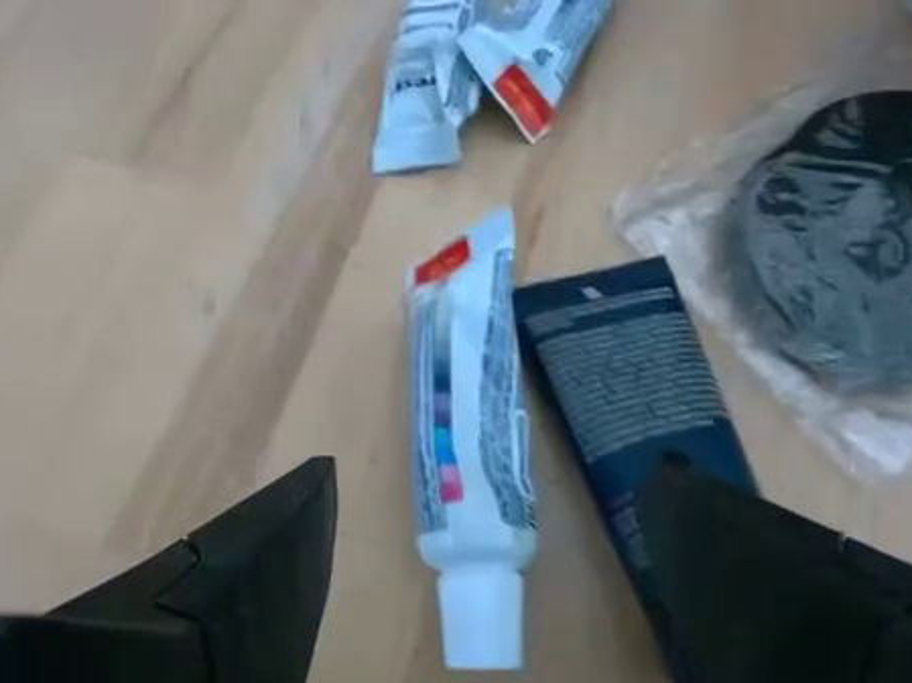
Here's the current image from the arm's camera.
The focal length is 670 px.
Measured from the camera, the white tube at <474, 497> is 13.6 cm away.
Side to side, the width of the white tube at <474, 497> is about 2.4 cm.
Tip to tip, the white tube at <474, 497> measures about 9.6 cm.
